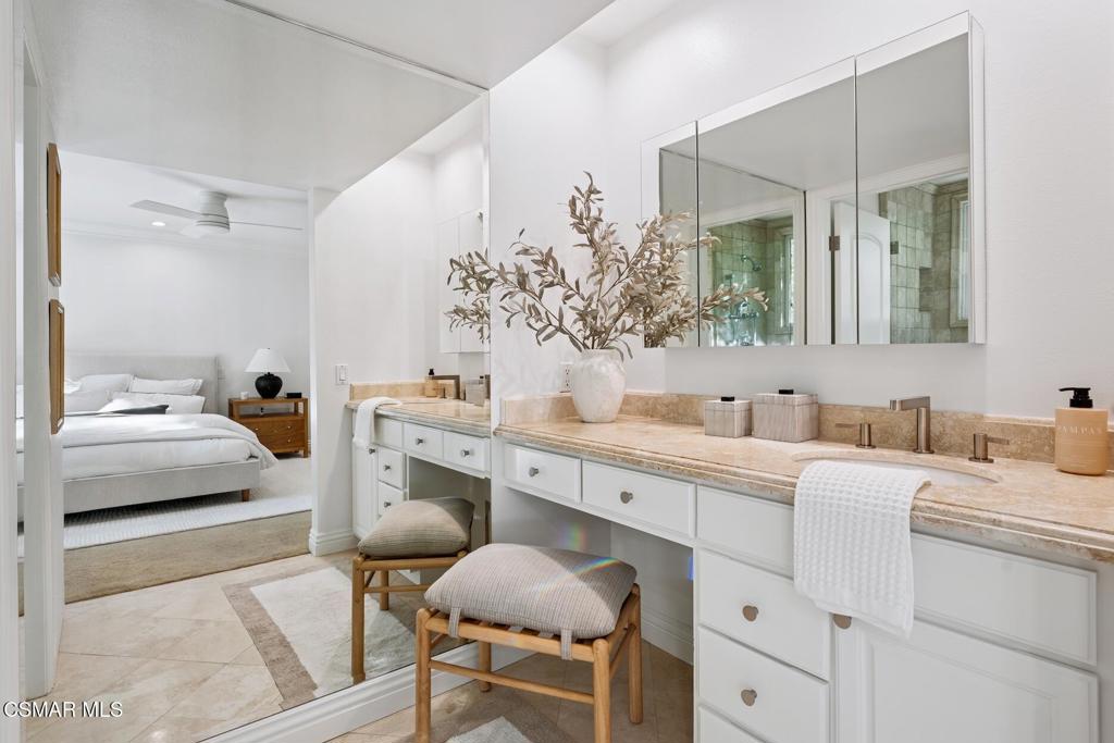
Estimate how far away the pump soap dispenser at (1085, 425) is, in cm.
109.2
